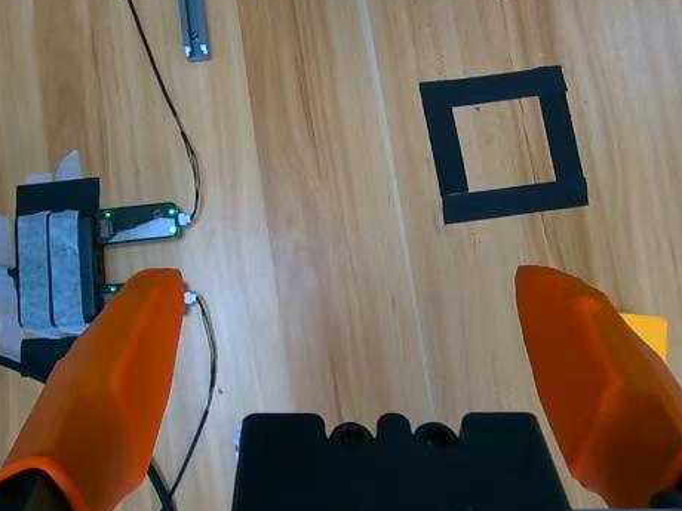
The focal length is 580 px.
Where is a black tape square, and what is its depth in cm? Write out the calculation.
Pixel: (543, 83)
Edge pixels: (433, 154), (574, 134)
Size in pixels = sqrt((574 - 433)**2 + (154 - 134)**2) = 142 px
True size ~ 10.1 cm
Depth = focal length * true size / size in pixels = 580 * 10.1 / 142 = 41.3 cm
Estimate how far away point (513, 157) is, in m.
0.403
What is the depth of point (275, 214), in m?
0.395
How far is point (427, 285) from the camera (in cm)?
39.2
